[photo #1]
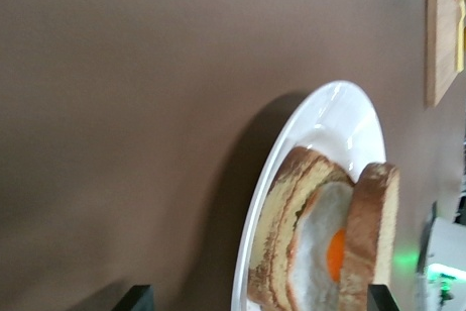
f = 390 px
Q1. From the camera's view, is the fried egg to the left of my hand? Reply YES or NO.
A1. NO.

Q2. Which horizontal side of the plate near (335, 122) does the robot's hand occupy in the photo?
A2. Left.

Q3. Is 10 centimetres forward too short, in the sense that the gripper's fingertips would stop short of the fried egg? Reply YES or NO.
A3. NO.

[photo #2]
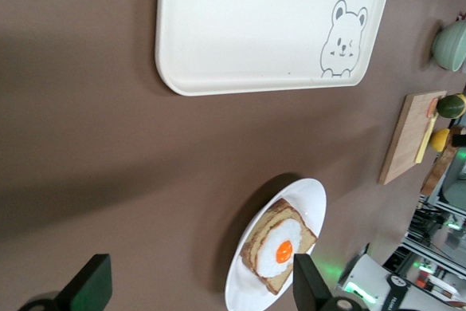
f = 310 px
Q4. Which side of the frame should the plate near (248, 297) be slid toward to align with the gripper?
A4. Left.

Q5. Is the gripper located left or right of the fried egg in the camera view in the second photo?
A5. Left.

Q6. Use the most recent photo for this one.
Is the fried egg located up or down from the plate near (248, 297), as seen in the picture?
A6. Up.

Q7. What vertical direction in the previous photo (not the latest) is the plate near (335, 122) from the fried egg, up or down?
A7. Up.

